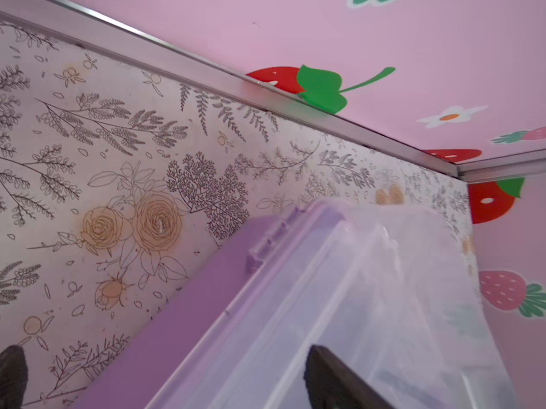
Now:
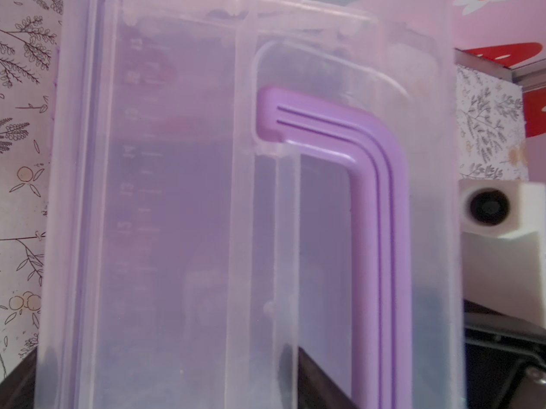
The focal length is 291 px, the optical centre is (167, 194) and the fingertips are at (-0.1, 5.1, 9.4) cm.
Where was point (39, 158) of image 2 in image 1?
[49, 304]
